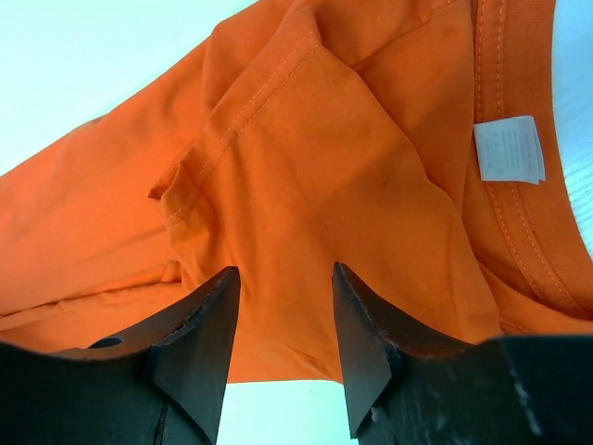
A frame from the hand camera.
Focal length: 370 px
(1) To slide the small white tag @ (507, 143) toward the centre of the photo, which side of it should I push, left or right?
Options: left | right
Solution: right
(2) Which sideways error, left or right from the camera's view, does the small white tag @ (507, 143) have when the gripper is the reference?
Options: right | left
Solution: right
